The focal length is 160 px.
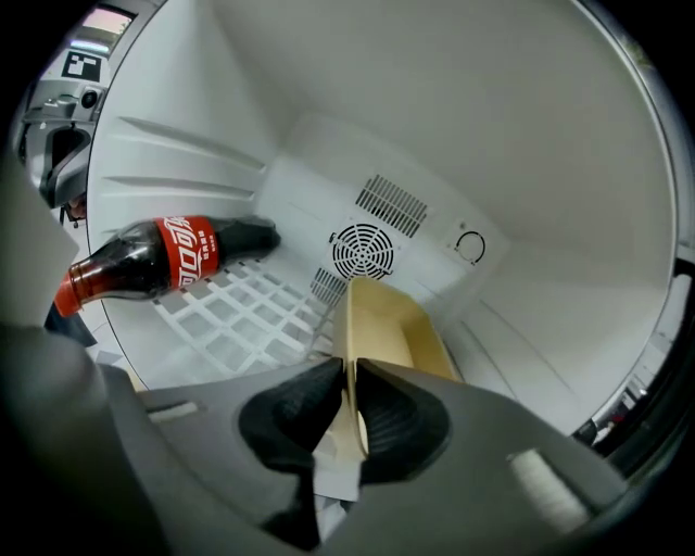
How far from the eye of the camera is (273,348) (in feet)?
0.44

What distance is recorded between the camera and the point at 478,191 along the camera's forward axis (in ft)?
0.54

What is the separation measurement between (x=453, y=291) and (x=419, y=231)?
4.21 inches

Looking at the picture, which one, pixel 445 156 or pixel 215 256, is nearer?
pixel 215 256

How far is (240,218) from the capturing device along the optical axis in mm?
180

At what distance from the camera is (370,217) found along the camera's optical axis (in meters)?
0.21

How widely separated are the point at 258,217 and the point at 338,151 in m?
0.14

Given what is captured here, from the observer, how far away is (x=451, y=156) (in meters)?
0.15

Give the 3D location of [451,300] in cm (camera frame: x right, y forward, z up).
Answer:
(15.9, 23.0, -3.6)

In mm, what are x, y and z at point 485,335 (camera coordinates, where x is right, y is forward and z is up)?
(171, 163, -72)

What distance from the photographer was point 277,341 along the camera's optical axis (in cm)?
14.2

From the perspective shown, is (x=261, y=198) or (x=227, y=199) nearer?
(x=227, y=199)

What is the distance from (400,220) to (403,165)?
7.3 cm

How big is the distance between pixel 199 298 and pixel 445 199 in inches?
11.85

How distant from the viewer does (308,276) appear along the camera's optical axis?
0.25 metres

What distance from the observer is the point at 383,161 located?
18.1cm

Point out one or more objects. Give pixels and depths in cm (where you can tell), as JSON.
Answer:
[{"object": "beige open-topped container", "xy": [396, 325]}, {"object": "cola bottle", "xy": [163, 257]}, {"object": "white wire shelf", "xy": [244, 316]}, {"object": "round fan grille", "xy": [362, 251], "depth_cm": 22.3}]

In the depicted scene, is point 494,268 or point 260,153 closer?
point 260,153
